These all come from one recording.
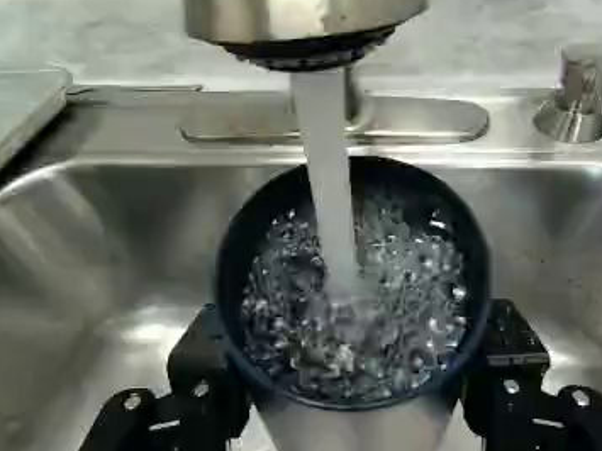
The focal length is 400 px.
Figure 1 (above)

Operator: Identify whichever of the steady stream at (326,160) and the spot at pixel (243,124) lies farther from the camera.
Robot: spot at pixel (243,124)
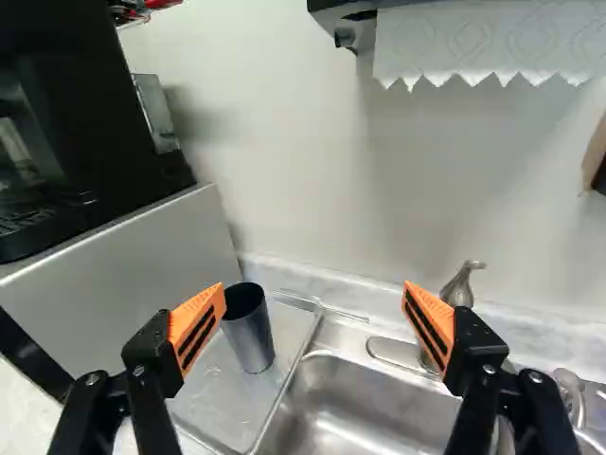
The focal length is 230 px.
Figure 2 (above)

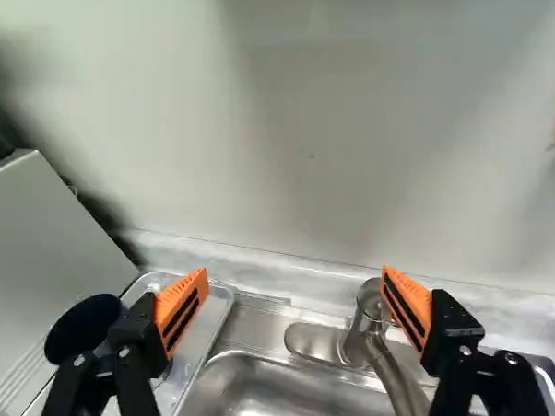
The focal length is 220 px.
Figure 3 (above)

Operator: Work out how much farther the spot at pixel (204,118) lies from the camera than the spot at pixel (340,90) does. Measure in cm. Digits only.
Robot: 6.8
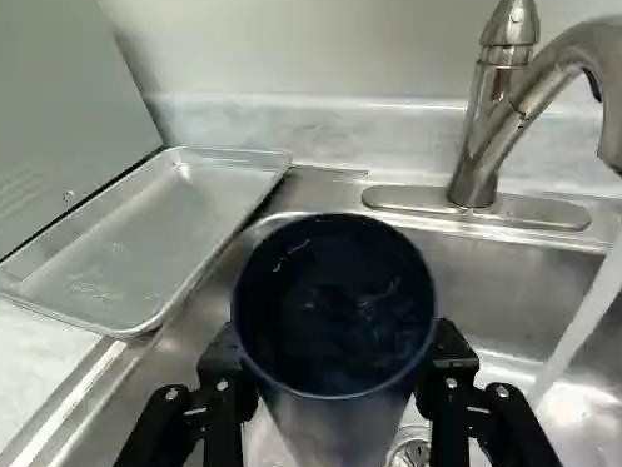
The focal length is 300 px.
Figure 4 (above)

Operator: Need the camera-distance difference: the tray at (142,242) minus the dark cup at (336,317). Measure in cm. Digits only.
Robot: 21.5
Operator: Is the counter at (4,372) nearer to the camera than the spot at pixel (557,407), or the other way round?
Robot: counter at (4,372)
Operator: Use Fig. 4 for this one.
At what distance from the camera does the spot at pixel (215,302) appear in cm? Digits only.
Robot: 32.0
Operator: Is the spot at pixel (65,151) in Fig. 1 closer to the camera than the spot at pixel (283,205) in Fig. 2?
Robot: Yes
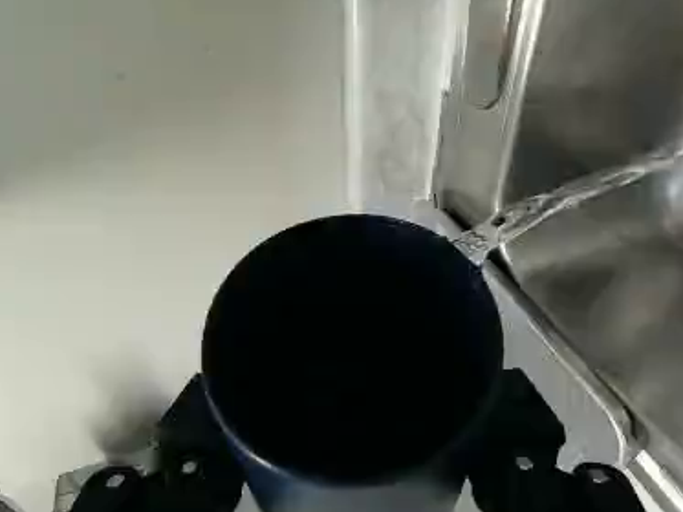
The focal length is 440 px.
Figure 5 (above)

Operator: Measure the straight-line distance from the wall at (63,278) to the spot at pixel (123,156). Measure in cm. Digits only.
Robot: 16.4
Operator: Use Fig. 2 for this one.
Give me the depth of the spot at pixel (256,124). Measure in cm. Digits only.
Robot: 45.6
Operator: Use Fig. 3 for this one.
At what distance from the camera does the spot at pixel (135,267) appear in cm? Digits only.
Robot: 48.9
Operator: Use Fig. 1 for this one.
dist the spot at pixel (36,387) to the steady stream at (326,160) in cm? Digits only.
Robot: 39.8
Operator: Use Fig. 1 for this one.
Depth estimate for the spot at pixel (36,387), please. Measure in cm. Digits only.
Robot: 38.5
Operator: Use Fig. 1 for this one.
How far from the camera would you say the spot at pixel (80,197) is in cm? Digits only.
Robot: 37.4
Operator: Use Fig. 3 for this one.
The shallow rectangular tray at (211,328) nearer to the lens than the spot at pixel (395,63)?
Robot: No
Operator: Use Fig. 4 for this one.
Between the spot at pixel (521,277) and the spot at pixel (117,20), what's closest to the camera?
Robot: spot at pixel (521,277)
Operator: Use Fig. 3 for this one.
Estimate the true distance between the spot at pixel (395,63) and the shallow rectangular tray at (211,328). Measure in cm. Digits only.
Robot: 48.5
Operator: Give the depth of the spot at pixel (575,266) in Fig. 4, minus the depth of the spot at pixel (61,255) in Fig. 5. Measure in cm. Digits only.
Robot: -17.0
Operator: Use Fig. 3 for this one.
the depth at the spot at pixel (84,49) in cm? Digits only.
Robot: 29.0
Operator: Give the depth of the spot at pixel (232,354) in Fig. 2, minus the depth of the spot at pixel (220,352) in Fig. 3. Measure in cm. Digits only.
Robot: 9.8
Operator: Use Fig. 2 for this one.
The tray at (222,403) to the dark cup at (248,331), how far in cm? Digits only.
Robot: 15.7
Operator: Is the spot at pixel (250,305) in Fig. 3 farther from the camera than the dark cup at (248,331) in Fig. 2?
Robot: Yes
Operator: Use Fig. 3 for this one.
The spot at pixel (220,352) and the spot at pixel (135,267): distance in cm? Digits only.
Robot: 26.4
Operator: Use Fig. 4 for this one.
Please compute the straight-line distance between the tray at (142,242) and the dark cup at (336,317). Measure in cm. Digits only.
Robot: 30.9
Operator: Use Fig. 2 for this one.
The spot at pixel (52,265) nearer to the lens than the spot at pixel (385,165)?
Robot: Yes
